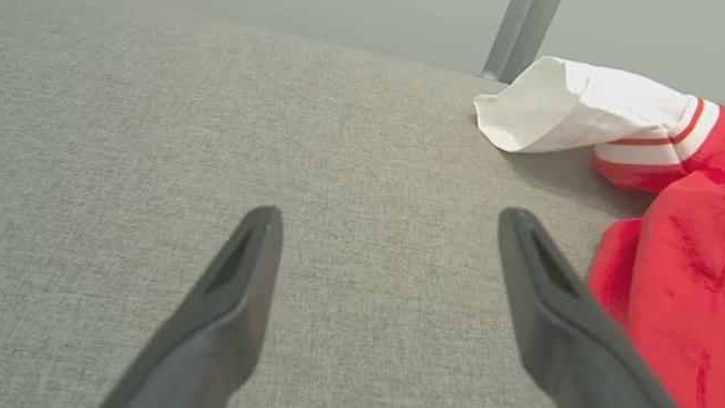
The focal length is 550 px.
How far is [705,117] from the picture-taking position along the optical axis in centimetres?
28.1

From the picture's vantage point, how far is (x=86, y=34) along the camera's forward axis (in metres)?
0.328

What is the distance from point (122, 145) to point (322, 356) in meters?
0.139

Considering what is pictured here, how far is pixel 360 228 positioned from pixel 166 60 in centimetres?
16.8

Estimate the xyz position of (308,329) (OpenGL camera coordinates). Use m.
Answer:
(-0.019, -0.046, -0.202)

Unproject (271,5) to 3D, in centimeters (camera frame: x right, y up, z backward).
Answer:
(-11.5, 25.4, -69.7)

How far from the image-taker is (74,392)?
166 mm

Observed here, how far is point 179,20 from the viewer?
379 mm

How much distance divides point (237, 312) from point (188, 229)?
0.482ft

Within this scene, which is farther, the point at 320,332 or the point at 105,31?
the point at 105,31

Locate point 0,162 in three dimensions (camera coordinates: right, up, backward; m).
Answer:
(-0.151, 0.017, -0.228)

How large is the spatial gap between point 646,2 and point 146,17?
25.48 inches

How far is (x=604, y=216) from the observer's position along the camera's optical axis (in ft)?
0.990

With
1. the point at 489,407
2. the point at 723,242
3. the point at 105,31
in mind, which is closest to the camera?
the point at 489,407

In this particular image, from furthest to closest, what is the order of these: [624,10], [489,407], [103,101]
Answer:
[624,10]
[103,101]
[489,407]

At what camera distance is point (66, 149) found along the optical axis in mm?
243

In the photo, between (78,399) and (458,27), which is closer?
(78,399)

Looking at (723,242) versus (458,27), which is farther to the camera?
(458,27)

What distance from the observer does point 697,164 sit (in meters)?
0.276

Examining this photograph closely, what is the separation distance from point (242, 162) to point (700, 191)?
8.45 inches

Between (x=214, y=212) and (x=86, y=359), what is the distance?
0.079 metres

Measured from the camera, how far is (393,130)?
320 mm

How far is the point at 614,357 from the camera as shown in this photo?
7.7cm
